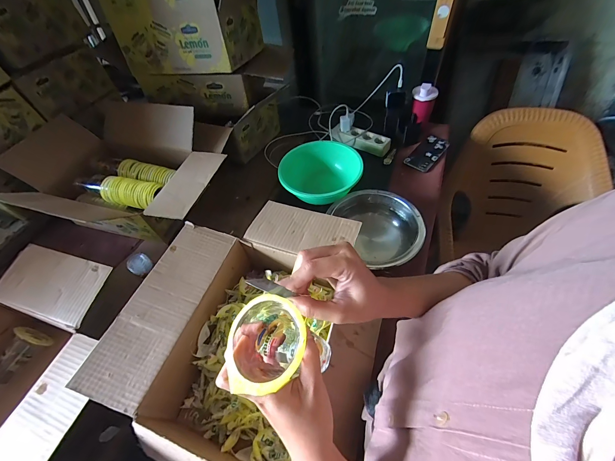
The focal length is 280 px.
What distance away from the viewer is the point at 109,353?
1.473 feet

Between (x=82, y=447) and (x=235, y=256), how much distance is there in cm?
43.3

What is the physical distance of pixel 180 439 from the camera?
0.41m

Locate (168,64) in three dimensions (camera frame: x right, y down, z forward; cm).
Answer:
(-38.4, -45.9, 77.0)

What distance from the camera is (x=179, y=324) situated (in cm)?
48.5

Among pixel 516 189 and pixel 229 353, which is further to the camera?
pixel 516 189

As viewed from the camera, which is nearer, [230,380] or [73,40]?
[230,380]

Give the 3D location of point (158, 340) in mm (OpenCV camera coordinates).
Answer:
(-250, 184, 467)

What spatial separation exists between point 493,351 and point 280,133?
38.18 inches

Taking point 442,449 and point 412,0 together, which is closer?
point 442,449

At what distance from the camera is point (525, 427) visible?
0.562 ft

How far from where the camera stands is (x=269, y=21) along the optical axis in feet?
3.43

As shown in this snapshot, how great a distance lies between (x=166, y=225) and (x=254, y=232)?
0.933 ft

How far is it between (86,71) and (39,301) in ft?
2.29

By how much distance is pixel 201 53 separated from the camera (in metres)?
0.73

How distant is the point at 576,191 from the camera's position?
1044 mm

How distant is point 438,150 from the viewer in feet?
2.94

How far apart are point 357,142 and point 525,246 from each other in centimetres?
69.4

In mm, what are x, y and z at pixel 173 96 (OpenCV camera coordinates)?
(-411, -411, 854)

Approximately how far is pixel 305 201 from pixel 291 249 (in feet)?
0.82

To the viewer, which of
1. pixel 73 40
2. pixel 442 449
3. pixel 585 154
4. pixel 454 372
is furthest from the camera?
pixel 585 154

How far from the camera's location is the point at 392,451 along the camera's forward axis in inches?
10.70

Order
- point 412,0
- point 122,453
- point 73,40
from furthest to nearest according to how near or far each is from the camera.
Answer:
point 412,0 → point 73,40 → point 122,453
